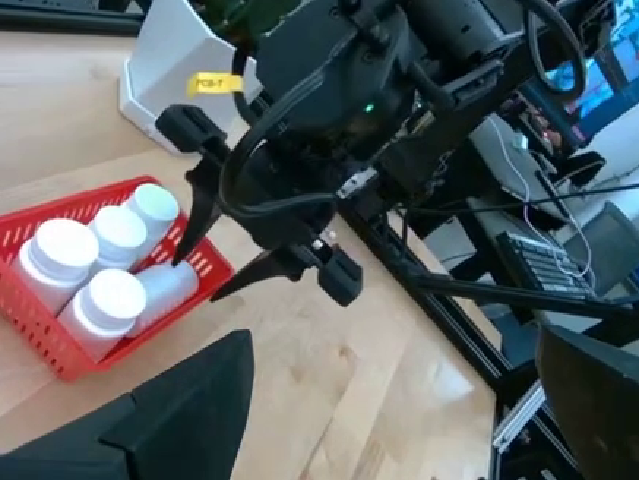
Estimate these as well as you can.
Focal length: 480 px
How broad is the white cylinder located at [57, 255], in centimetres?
4.9 cm
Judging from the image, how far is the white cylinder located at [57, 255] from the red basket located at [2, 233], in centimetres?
4.0 cm
